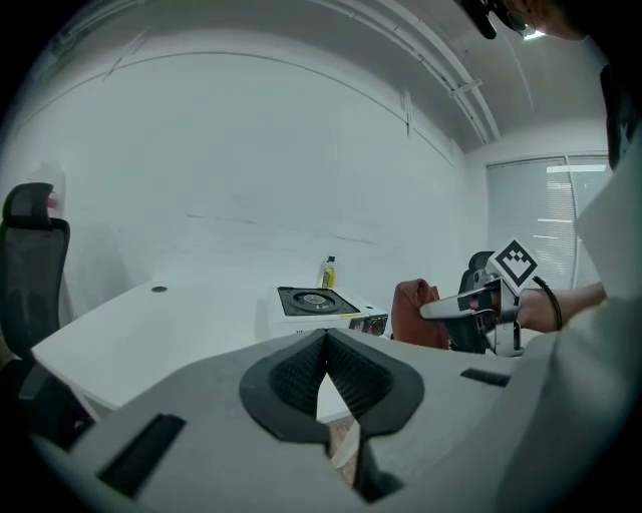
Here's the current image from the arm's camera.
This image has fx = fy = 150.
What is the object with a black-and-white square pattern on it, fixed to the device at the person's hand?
It is a square printed marker, like those used for camera tracking.
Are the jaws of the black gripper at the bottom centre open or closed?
The gripper looks closed, with its jaws meeting at the tips.
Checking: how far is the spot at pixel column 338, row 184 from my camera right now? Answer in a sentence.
The range from the camera to the spot at pixel column 338, row 184 is 78.8 cm.
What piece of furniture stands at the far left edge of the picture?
An office chair
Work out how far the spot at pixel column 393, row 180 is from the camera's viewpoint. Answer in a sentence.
The distance between the lens and the spot at pixel column 393, row 180 is 94.0 cm.
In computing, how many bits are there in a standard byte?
Eight bits
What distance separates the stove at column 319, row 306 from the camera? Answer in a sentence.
From where the picture was taken, the stove at column 319, row 306 is about 42.6 cm away.
